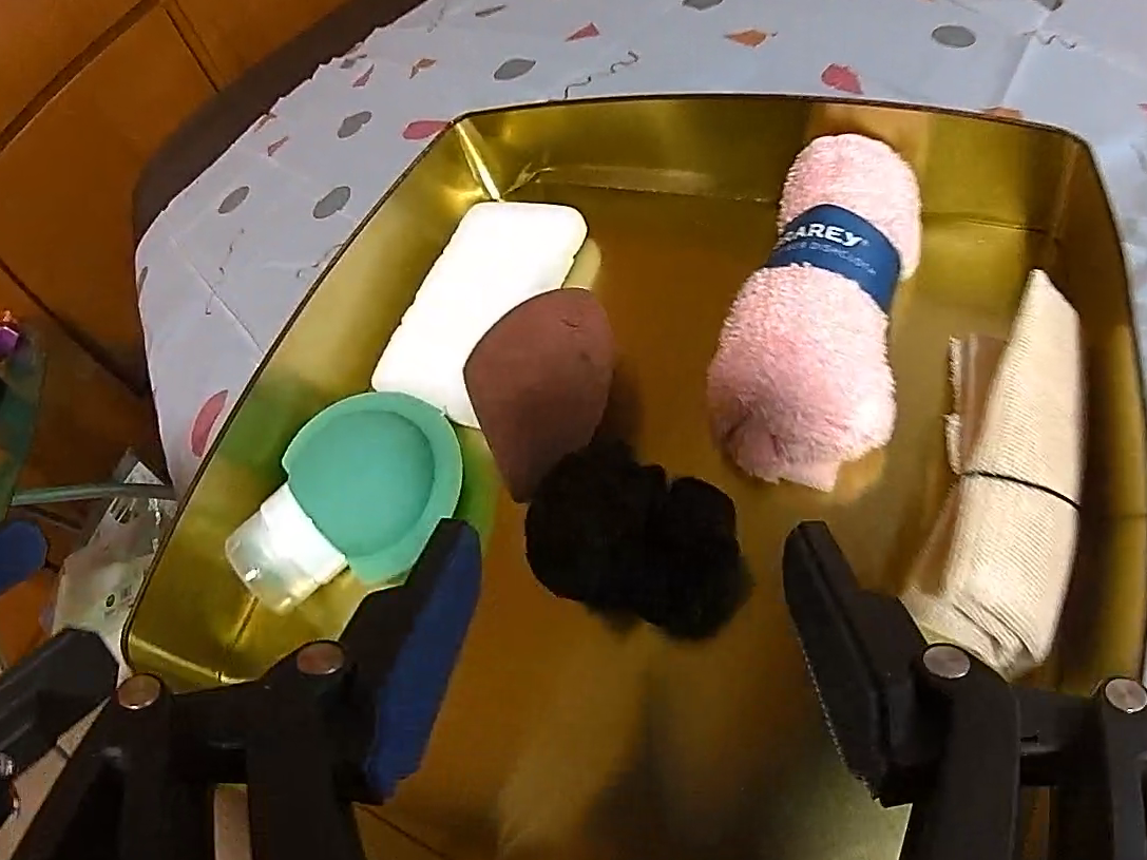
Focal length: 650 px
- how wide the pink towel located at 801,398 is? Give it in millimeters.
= 46
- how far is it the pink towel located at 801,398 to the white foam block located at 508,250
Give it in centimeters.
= 13.8
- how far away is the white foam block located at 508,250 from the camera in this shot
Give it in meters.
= 0.254
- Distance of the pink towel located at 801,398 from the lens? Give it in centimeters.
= 16.9
